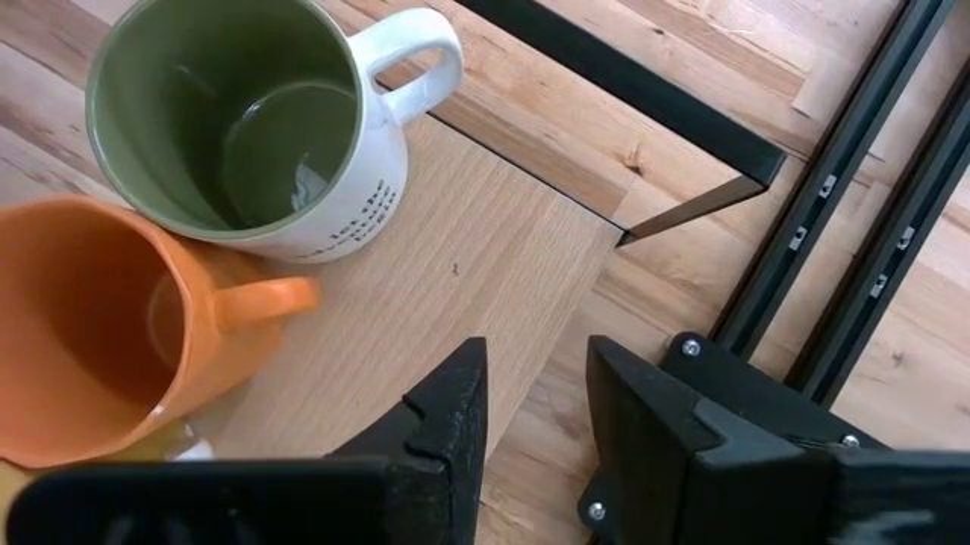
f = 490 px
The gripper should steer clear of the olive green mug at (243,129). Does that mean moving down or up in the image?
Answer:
down
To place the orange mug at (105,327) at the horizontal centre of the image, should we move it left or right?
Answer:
right
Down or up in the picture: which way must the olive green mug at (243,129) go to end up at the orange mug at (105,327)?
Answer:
down
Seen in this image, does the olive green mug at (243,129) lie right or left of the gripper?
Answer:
left
